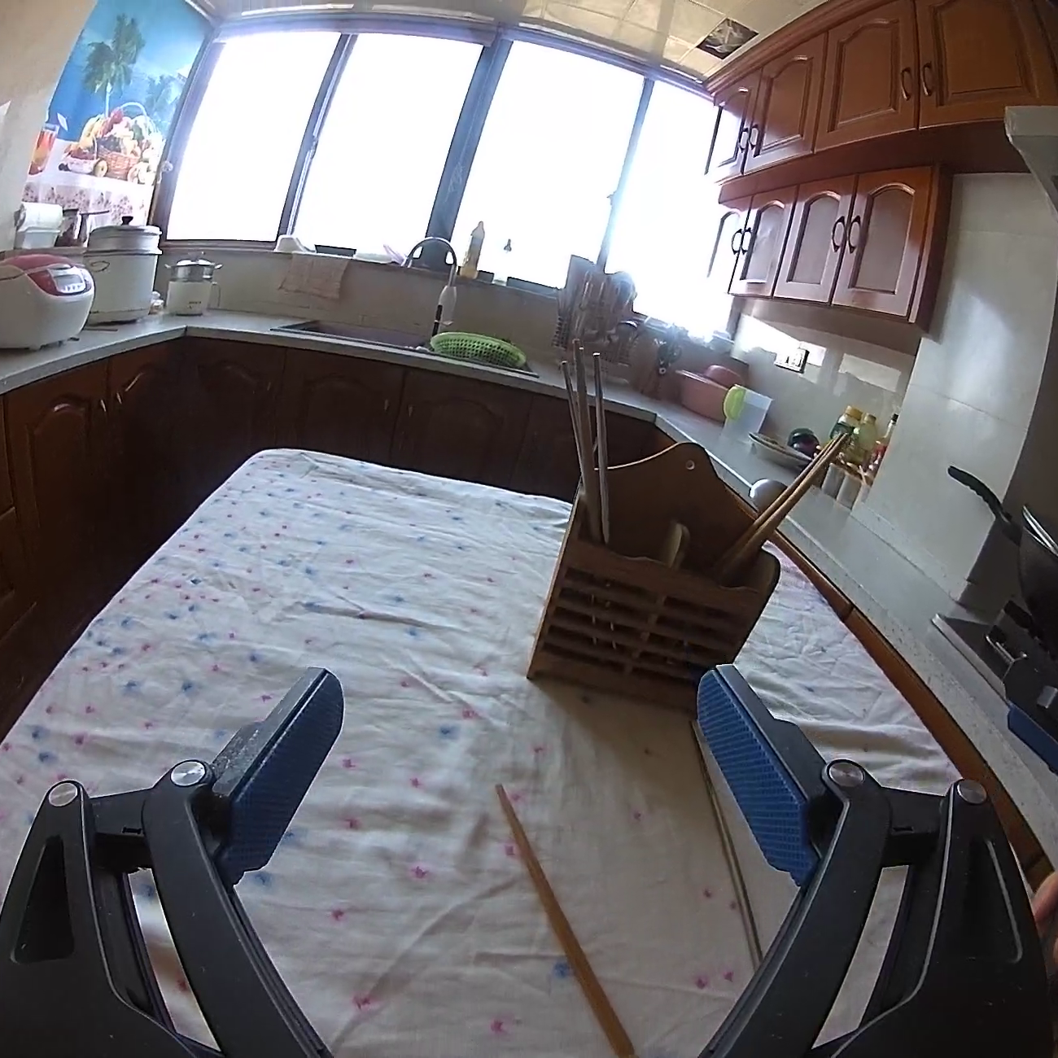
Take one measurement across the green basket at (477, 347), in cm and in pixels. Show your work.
Physical size ≈ 29.1 cm
Edge pixels: (430, 339), (526, 357)
Size in the image = √((526 - 430)² + (357 - 339)²) = 98 px
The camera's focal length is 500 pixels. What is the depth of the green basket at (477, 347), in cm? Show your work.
Distance = focal length × physical size / size in the image = 500 × 29.1 / 98 = 148.5 cm
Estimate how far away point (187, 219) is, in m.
1.541
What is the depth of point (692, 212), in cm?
174.3
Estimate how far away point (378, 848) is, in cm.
20.7
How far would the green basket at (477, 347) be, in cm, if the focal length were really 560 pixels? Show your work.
Distance = focal length × physical size / size in the image = 560 × 29.1 / 98 = 166.3 cm
